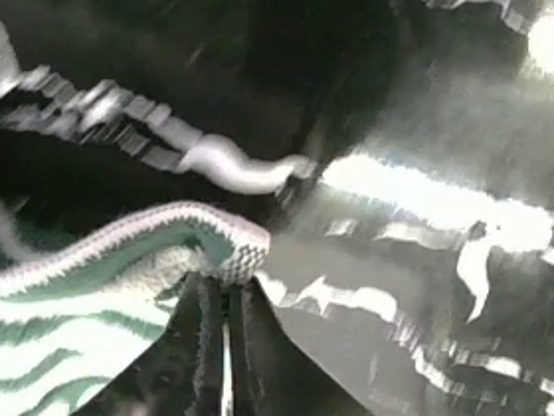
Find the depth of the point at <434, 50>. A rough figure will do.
~0.12 meters
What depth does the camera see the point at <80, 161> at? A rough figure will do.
~0.15 meters
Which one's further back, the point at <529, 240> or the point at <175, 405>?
The point at <529, 240>
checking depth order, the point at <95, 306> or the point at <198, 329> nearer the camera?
The point at <198, 329>
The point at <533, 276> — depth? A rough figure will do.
~0.15 meters
